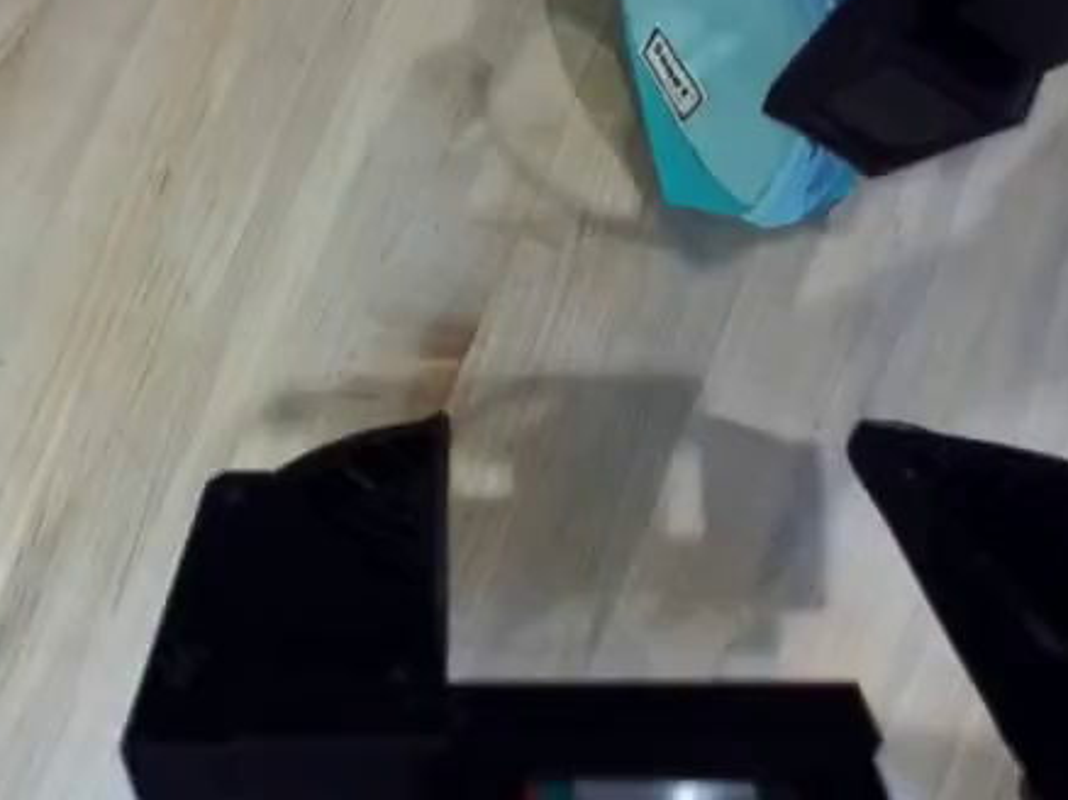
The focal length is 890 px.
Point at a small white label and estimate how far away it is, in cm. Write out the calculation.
Pixel: (679, 84)
Opposite edges: (649, 42), (695, 111)
Size in the image = √((695 - 649)² + (111 - 42)²) = 83 px
Actual size ≈ 3.2 cm
Depth = focal length · actual size / size in the image = 890 · 3.2 / 83 = 34.3 cm
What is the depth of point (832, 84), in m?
0.231
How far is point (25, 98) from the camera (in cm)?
38.1
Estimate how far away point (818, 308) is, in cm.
35.7
